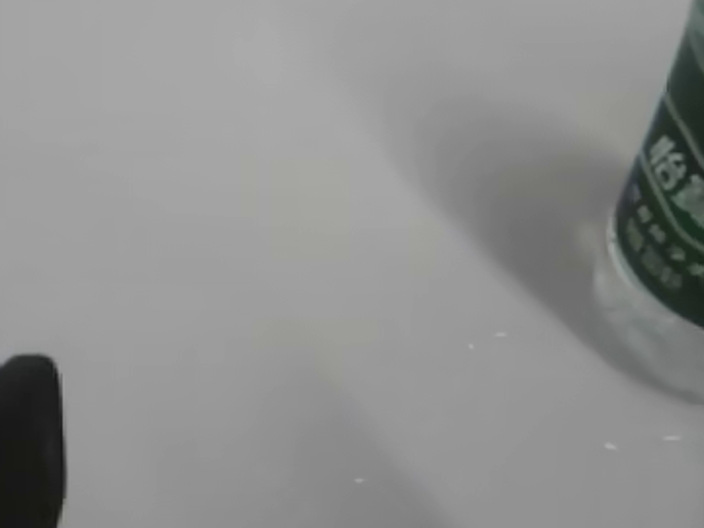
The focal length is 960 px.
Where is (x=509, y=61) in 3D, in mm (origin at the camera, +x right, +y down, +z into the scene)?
(48, -61, 287)

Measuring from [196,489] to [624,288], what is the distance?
3.66 inches

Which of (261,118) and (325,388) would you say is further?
(261,118)

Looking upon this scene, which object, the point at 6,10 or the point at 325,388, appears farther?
the point at 6,10

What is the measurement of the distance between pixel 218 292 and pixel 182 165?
0.045 m

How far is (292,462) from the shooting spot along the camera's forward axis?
18.9cm

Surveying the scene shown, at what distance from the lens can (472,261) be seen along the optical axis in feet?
0.750

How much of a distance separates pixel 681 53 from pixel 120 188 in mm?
137

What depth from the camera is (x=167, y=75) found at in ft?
0.896

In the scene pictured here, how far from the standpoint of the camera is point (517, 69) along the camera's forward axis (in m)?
0.285

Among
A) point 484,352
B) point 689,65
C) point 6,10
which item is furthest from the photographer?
point 6,10

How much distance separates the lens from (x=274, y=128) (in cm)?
25.9

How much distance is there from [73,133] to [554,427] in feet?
0.469

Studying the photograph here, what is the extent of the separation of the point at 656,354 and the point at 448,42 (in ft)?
0.432

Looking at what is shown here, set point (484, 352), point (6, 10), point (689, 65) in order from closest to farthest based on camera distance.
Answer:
point (689, 65)
point (484, 352)
point (6, 10)

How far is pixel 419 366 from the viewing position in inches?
8.12

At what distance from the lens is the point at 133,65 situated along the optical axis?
27.6cm

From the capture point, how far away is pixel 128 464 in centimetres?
18.7

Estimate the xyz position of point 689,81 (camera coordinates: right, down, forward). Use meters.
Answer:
(0.060, -0.032, 0.166)

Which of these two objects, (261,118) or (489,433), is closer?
(489,433)

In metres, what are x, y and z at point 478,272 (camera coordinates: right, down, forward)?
(0.030, 0.002, 0.226)

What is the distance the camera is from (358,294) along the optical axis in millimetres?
219

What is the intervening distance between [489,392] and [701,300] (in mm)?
47
